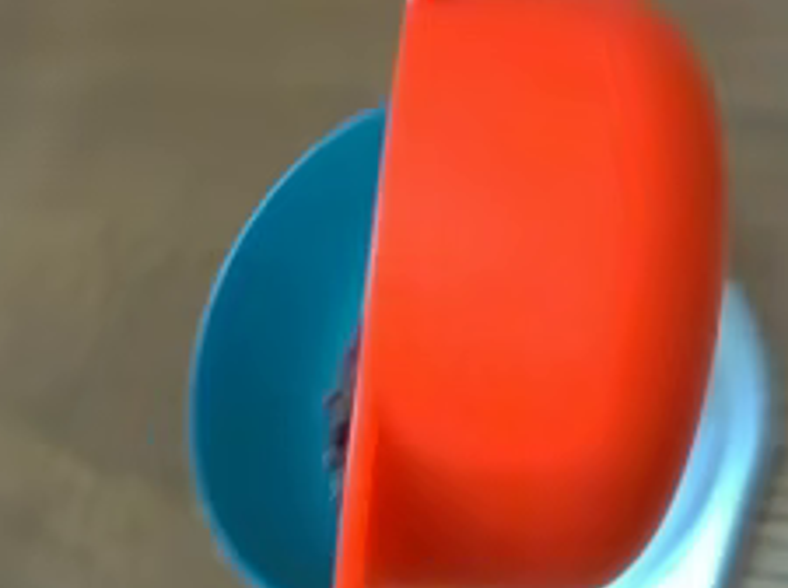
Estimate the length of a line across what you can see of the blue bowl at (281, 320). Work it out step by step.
Physical size ≈ 14.1 cm
Edges: (249, 582), (299, 161)
Size in pixels = sqrt((299 - 249)^2 + (582 - 161)^2) = 424 px
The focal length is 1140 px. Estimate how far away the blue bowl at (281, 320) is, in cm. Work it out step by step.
Distance = focal length * physical size / size in pixels = 1140 * 14.1 / 424 = 37.9 cm
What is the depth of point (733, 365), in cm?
35.5
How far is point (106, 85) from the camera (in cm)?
66.1
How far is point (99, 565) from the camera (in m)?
0.55
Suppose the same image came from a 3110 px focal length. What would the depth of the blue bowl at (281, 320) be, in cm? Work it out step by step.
Distance = focal length * physical size / size in pixels = 3110 * 14.1 / 424 = 103.4 cm
